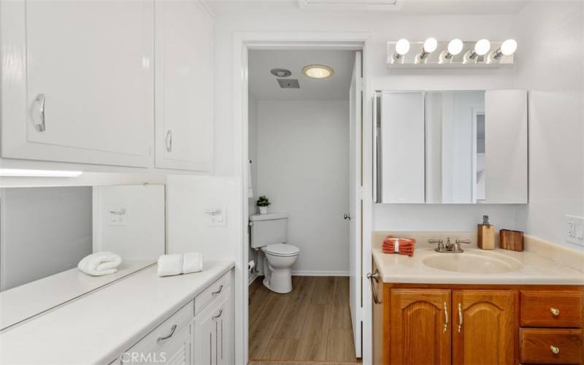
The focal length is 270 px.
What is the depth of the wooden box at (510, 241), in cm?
166.2
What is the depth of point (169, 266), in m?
1.449
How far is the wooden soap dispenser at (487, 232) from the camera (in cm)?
167.9
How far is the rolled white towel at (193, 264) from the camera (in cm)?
150.6
